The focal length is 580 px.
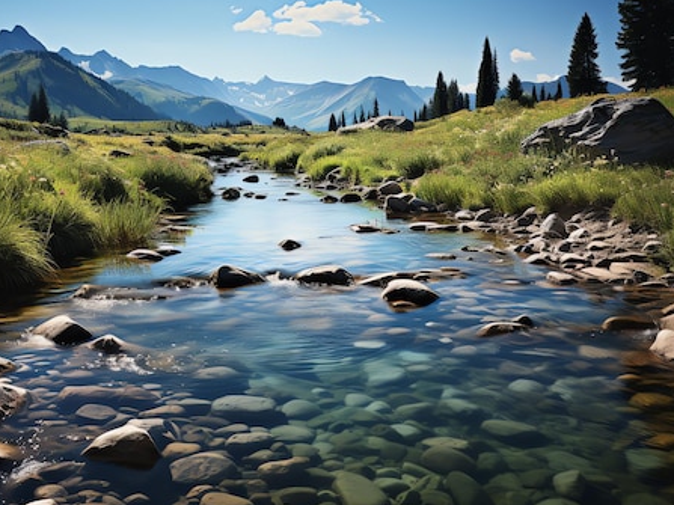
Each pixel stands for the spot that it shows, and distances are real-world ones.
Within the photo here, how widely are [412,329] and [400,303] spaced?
1.14 meters

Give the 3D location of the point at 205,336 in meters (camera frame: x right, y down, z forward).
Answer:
(-1.51, 0.97, 6.57)

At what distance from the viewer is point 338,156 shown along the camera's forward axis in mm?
34506

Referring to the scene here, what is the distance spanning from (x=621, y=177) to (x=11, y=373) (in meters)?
13.0

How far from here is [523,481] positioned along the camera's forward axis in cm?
382

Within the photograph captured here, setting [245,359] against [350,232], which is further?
[350,232]

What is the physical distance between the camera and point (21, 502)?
3.25 meters

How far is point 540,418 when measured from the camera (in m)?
4.74

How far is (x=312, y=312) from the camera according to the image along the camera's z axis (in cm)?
773

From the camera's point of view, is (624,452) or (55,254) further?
(55,254)

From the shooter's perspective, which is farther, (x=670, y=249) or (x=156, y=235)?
(x=156, y=235)

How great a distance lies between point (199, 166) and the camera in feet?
85.7

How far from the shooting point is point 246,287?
910cm

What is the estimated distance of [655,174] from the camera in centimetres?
1409

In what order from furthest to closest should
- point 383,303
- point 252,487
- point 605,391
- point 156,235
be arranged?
point 156,235 > point 383,303 > point 605,391 > point 252,487

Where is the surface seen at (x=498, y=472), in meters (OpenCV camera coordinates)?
(1.05, 1.44, 3.91)

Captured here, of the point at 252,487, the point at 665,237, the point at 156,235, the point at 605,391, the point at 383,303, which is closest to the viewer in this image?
the point at 252,487

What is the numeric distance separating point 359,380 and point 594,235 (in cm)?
820

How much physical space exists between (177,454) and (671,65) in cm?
7346

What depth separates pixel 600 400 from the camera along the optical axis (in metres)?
5.10

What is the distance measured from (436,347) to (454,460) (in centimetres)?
239

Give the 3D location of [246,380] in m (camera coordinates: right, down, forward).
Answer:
(-0.84, 1.19, 5.34)

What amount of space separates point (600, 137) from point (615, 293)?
9784mm
